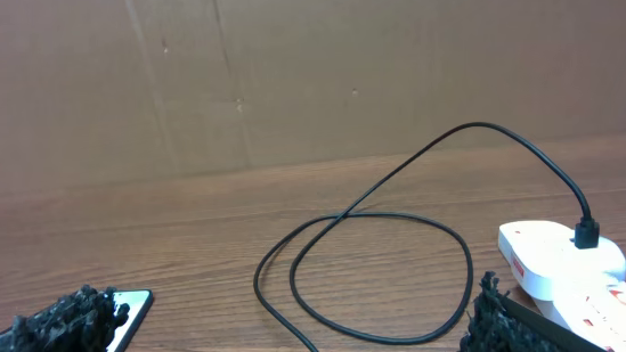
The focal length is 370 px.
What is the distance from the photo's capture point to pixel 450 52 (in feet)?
1.821

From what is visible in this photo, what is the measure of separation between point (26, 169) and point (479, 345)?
2.863 feet

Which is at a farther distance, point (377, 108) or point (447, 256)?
point (377, 108)

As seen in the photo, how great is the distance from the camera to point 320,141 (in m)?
0.632

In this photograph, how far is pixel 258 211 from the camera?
52.1cm

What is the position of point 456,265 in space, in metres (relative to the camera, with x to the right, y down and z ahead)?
(0.141, 0.089, 0.372)

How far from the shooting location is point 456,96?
58.2 centimetres

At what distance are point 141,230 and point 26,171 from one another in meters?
0.395

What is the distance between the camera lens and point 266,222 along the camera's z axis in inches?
19.40

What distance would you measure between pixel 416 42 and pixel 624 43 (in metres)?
0.282

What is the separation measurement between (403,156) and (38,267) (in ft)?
1.818

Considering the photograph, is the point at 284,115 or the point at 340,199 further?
the point at 284,115

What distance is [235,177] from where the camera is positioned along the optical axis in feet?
2.100

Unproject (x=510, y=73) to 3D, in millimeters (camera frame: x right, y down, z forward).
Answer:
(293, -153, 561)

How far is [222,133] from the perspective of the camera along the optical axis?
0.641m

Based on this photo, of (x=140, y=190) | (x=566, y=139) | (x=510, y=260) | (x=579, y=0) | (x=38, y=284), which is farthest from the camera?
(x=140, y=190)

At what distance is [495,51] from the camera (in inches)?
21.62

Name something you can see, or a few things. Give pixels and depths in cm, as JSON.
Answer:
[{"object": "red switch", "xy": [518, 270], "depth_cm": 30.7}]
